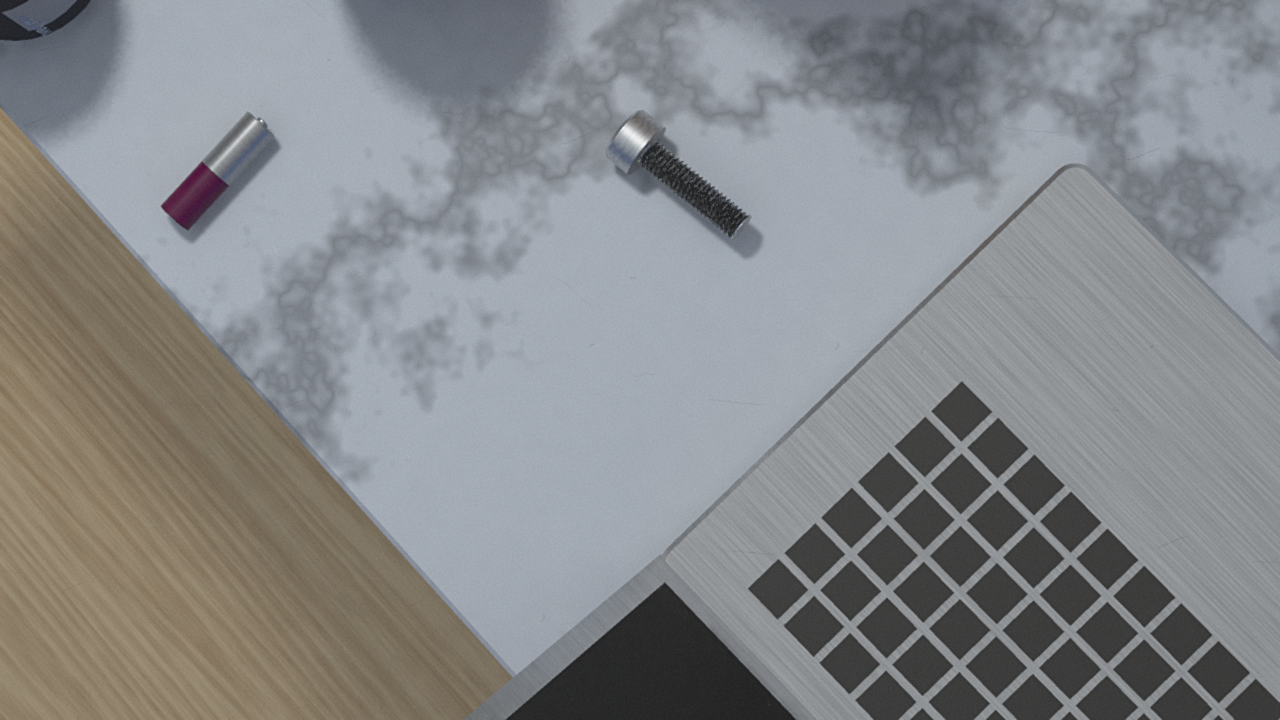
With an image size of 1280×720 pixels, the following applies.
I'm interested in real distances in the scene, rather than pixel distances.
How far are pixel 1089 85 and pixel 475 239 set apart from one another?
0.24 meters

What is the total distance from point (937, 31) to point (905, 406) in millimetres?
146

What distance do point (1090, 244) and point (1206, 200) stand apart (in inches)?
1.96

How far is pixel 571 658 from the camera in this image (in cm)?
83.6

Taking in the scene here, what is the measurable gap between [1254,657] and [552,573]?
26.2 cm

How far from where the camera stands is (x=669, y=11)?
93.3 cm

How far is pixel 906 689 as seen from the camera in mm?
892

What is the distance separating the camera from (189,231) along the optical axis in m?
0.94

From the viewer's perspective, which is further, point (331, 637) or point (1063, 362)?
point (331, 637)

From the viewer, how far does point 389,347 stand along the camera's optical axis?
930 mm

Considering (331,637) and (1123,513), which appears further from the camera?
(331,637)

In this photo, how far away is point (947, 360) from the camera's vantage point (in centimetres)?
90.1

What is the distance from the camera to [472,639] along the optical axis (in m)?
1.64

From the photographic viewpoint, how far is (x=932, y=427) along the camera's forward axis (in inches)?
35.37

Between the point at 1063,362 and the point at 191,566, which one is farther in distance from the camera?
the point at 191,566

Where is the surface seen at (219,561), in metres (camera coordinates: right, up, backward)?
(-0.288, -0.138, -1.656)

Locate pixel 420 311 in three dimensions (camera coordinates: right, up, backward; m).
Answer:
(-0.084, 0.019, -0.930)

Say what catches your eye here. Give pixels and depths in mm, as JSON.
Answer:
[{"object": "bolt", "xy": [672, 171], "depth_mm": 912}]
